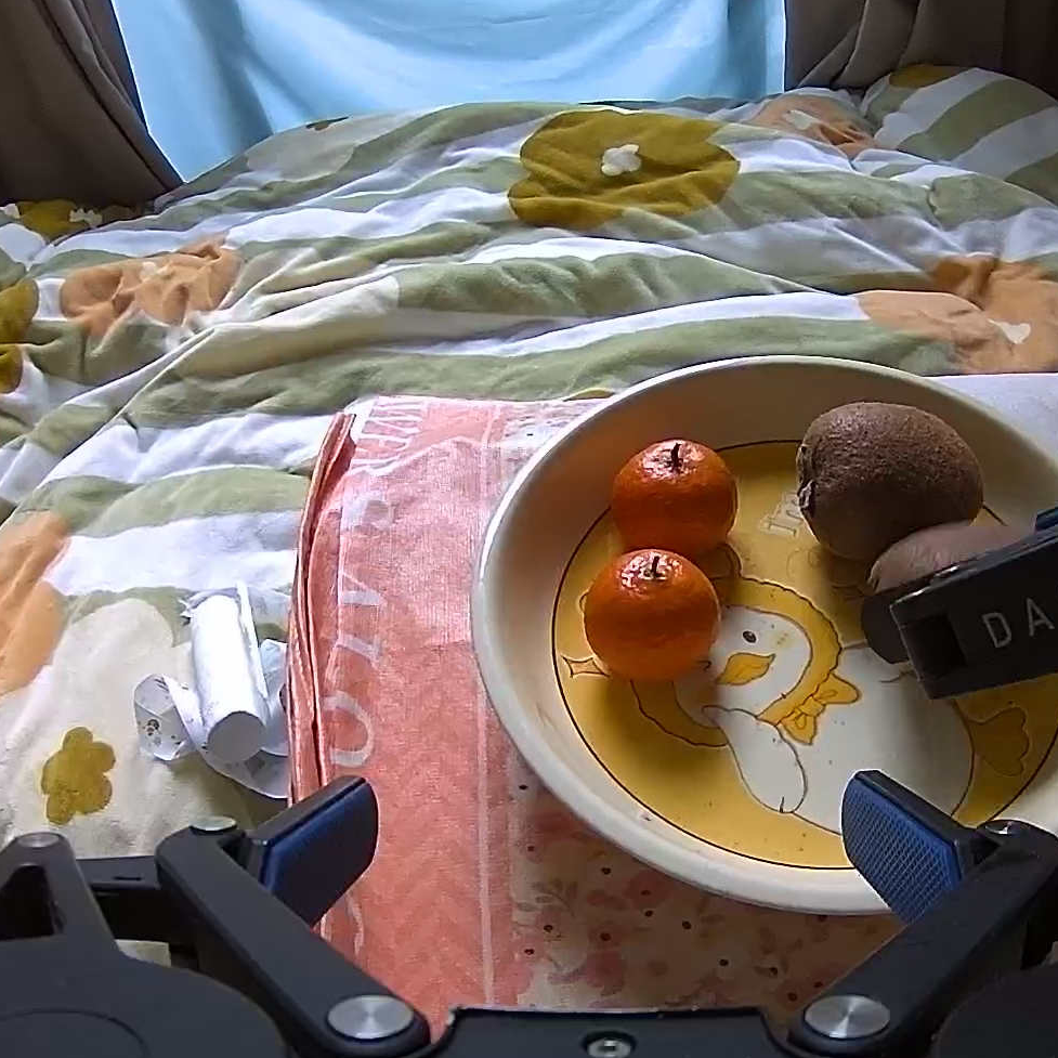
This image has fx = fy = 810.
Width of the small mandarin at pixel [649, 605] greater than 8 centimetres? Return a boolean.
false
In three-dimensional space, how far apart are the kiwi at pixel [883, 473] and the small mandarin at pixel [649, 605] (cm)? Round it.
8 centimetres
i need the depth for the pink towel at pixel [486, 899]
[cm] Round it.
20 centimetres
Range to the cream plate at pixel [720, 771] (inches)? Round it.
8 inches
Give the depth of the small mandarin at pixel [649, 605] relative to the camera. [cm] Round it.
21 centimetres
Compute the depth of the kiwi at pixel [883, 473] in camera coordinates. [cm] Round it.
23 centimetres
